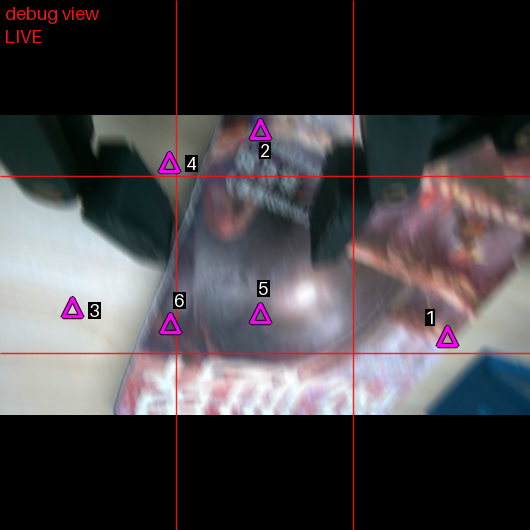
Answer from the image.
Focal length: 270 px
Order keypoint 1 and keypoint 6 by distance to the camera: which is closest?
keypoint 6

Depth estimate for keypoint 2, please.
9.8 cm

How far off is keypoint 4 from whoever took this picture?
9.9 cm

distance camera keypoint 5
13.6 cm

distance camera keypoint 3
11.7 cm

